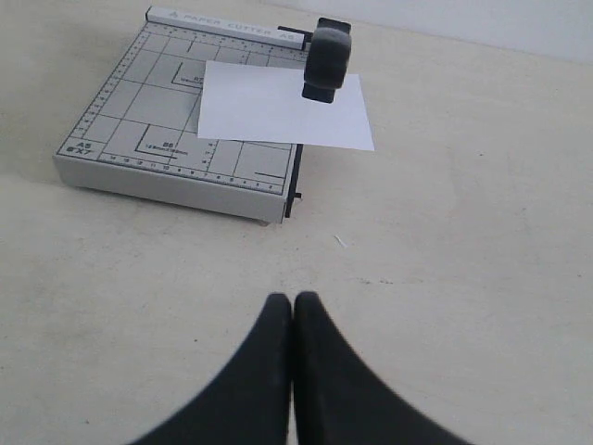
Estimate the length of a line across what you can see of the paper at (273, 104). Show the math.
Physical size ≈ 14.9 cm
Opposite edges: (201, 99), (365, 111)
Size in pixels = √((365 − 201)² + (111 − 99)²) = 164 px
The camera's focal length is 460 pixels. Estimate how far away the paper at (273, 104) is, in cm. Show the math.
Depth = focal length × physical size ÷ size in pixels = 460 × 14.9 ÷ 164 = 41.8 cm
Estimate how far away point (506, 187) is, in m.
0.435
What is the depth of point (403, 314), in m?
0.333
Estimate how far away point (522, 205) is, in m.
0.422
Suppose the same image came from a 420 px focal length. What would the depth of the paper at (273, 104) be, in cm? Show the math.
Depth = focal length × physical size ÷ size in pixels = 420 × 14.9 ÷ 164 = 38.2 cm
